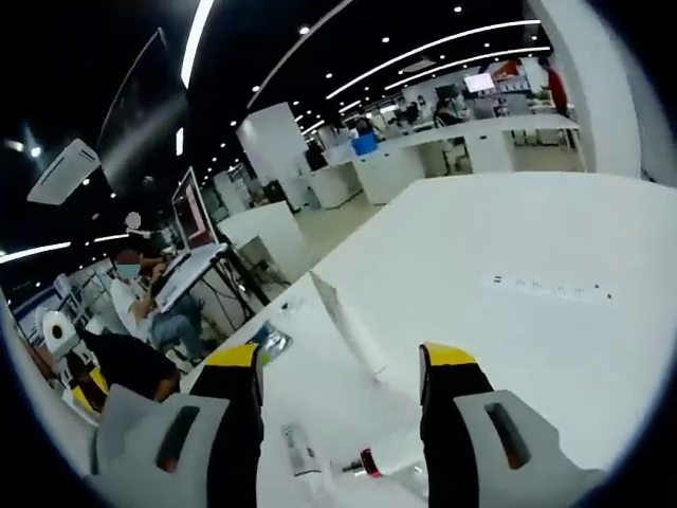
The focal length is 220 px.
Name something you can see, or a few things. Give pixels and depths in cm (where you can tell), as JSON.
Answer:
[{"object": "monitor", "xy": [190, 218], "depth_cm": 59.9}, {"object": "seated person", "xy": [143, 301]}]

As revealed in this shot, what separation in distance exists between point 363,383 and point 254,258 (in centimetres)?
225.6

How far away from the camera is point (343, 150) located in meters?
3.209

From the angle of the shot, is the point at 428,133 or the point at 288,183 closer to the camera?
the point at 428,133

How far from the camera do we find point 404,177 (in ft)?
8.434

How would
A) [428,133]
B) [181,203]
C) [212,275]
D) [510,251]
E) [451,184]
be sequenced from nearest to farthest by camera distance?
[510,251] < [181,203] < [451,184] < [212,275] < [428,133]

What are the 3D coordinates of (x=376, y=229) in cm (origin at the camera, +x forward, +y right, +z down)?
(69.5, 11.0, -6.5)

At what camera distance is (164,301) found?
17.66 inches

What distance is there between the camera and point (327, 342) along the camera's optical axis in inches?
14.93

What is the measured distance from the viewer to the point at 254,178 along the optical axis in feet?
15.626

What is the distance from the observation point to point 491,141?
1.488 metres

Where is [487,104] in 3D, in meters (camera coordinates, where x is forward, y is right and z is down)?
(3.026, 2.910, -2.895)

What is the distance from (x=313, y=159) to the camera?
3.556 m

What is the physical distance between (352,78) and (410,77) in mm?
1562

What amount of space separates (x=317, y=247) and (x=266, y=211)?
914 mm

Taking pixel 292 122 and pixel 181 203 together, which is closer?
pixel 181 203

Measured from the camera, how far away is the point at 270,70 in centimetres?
273.5

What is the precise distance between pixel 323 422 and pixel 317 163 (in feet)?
12.362
